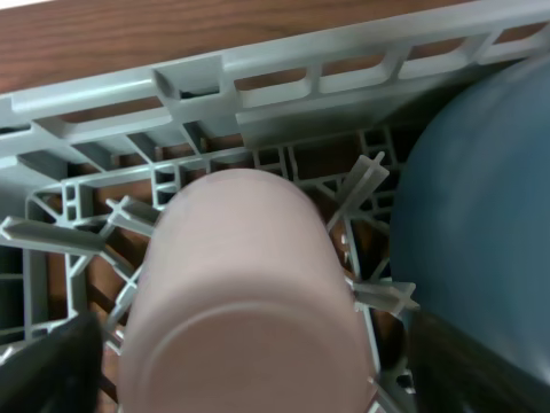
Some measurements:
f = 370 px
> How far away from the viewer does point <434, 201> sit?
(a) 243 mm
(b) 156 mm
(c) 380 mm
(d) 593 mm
b
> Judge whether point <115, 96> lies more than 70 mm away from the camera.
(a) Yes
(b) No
a
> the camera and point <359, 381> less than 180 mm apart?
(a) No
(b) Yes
b
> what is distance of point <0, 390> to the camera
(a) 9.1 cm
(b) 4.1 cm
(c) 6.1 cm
c
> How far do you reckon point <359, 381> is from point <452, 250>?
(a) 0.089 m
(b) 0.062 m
a
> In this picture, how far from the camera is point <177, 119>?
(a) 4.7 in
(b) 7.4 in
b
